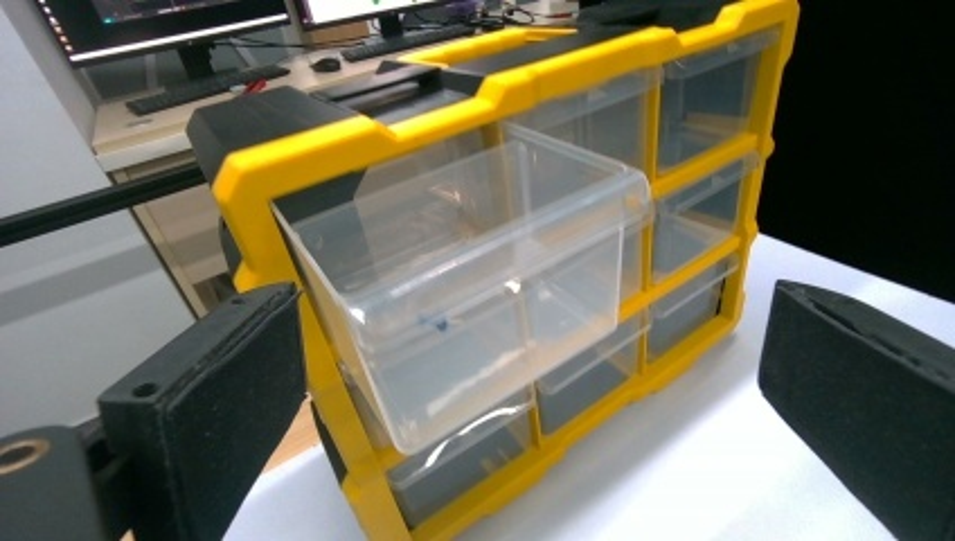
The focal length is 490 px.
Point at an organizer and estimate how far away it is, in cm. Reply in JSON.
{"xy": [496, 197], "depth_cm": 23.6}
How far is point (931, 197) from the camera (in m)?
0.892
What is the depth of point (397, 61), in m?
0.323
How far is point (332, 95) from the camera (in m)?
0.262
